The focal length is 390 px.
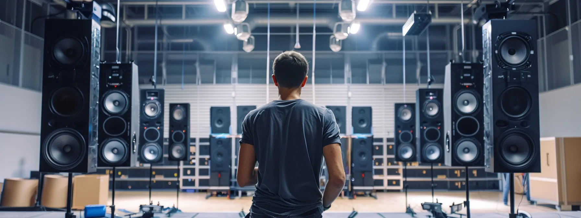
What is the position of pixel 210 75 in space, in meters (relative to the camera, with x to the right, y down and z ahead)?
(-2.01, -0.84, 9.89)

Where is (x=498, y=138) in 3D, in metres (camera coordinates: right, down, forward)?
(1.61, 0.22, 3.04)

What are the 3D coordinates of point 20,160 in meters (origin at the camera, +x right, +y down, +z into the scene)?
(-4.67, 0.88, 6.82)

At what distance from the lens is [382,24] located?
8438 millimetres

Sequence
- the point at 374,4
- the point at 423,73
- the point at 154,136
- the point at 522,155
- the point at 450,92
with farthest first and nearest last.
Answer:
the point at 423,73
the point at 374,4
the point at 154,136
the point at 450,92
the point at 522,155

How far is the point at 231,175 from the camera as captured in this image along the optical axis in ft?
26.2

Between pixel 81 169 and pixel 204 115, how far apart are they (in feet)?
21.3

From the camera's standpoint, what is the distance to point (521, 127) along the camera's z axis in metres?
3.05

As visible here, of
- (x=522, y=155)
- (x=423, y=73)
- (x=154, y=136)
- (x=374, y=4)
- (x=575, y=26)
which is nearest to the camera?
(x=522, y=155)

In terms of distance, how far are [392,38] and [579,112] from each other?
172 inches

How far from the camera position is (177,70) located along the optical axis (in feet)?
32.5

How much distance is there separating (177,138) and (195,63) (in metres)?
4.43

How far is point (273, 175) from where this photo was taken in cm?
127

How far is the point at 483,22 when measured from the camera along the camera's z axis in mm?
8125

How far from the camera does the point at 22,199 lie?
5.82 m

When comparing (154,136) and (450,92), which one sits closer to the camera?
(450,92)

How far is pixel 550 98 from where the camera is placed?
7.86 m

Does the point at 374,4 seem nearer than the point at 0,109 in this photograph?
No

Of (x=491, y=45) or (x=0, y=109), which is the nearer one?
(x=491, y=45)

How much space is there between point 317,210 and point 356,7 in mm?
5927

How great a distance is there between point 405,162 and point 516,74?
3230mm

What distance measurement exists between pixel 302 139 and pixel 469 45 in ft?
32.2

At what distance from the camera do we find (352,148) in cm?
748
